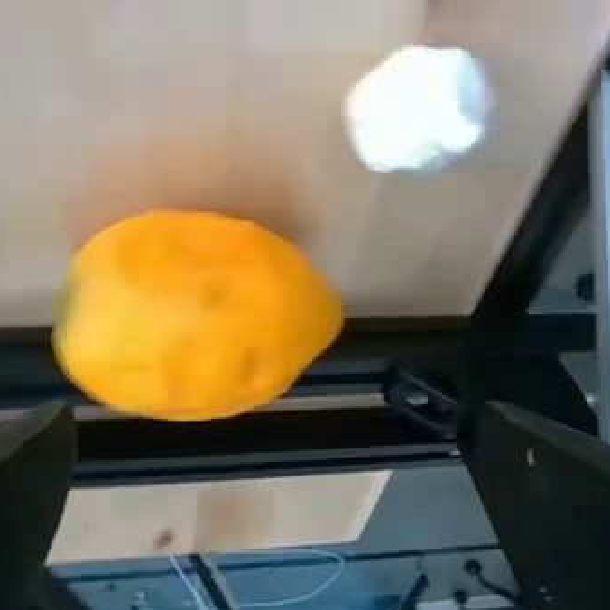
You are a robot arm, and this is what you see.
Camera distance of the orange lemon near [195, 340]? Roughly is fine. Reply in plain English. The range from the camera to the orange lemon near [195, 340] is 5 inches.
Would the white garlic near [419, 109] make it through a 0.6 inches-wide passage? no
